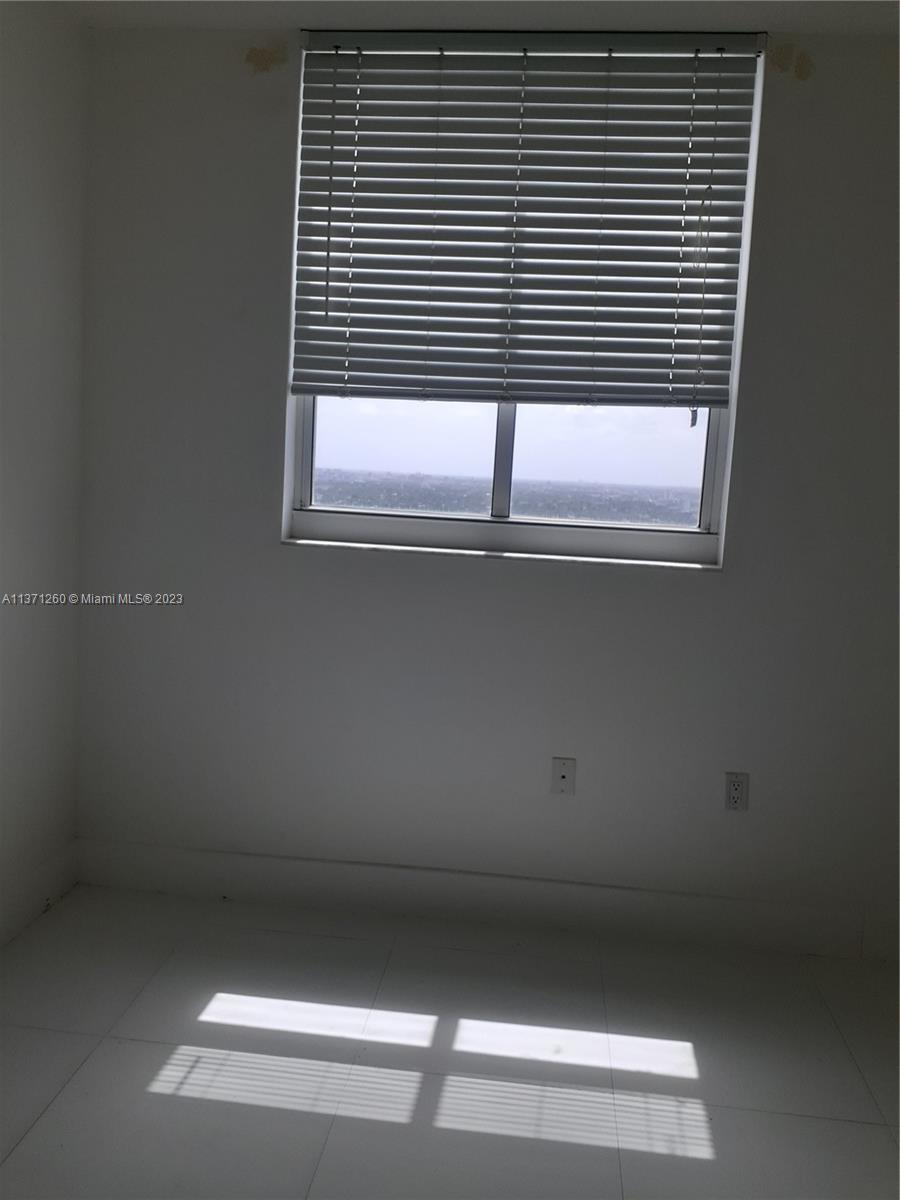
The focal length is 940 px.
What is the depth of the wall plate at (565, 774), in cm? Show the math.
Edge pixels: (563, 757), (563, 795)
Physical size ≈ 11.6 cm
Size in pixels = 795 − 757 = 38 px
Depth = focal length × physical size / size in pixels = 940 × 11.6 / 38 = 286.9 cm
